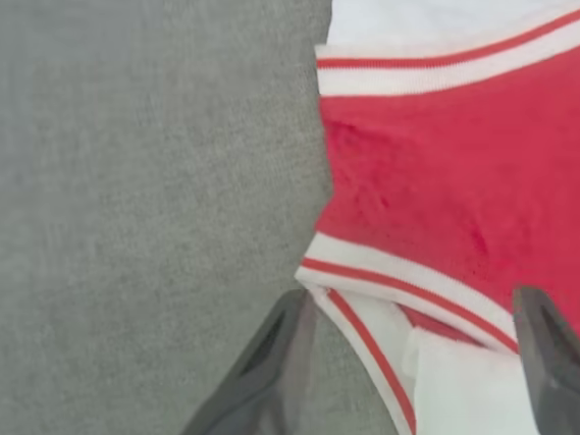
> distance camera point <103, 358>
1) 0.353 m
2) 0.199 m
2
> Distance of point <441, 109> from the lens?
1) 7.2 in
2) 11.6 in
1
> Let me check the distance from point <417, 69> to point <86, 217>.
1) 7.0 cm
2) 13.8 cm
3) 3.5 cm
2
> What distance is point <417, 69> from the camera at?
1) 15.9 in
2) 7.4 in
2
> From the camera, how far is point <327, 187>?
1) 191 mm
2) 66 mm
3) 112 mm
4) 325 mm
1
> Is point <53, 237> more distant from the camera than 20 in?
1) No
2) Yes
1
